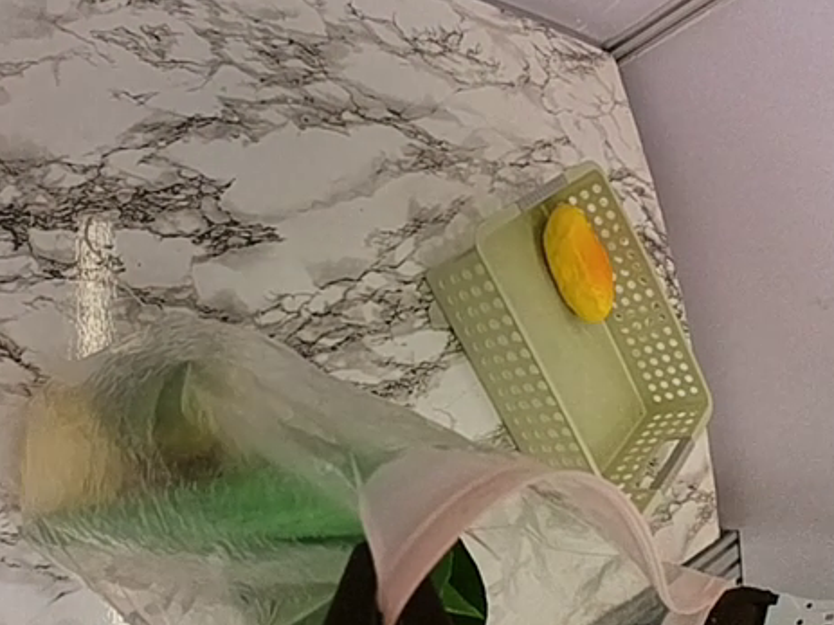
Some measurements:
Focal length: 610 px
Query: What is the longest measurement of the yellow fruit at (577, 256)?
A. 6.8 cm
B. 11.7 cm
Result: B.
Query: Please tell me the depth of the yellow fruit at (577, 256) as seen from the camera.
A. 56.4 cm
B. 109.9 cm
Result: A.
Query: camera to the basket distance pls
A. 59.2 cm
B. 93.4 cm
C. 232.9 cm
D. 147.5 cm
Result: A.
